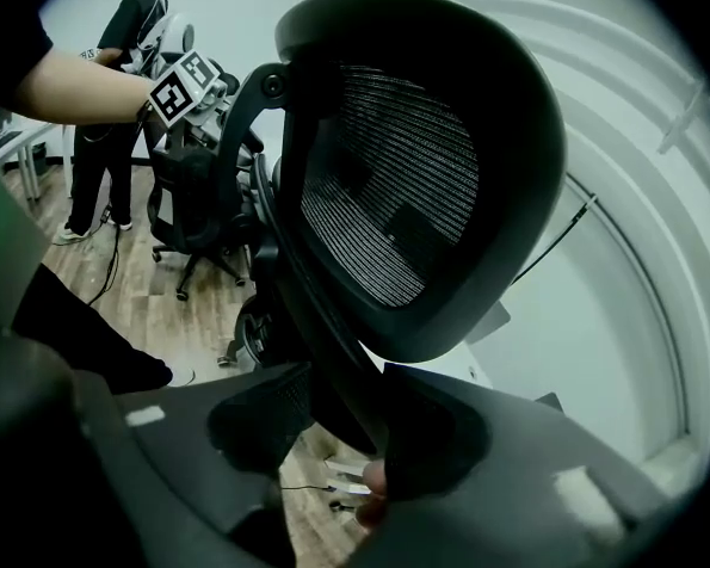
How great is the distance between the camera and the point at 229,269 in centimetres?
108.3

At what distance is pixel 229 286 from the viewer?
1070 millimetres

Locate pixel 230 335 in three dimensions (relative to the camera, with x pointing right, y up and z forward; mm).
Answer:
(-715, -303, 897)

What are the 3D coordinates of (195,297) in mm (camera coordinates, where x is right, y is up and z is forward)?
(-987, -89, 891)

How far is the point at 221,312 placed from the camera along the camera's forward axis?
94.5 cm

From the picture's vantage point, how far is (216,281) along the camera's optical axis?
40.84 inches

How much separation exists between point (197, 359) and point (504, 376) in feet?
5.048

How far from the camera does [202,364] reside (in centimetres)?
72.3

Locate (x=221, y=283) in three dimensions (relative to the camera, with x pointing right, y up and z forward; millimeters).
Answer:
(-903, 2, 1049)

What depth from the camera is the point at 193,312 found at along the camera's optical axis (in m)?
0.843

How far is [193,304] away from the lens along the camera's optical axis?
2.830ft

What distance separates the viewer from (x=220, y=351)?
0.817 meters

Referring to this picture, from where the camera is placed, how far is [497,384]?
68.1 cm
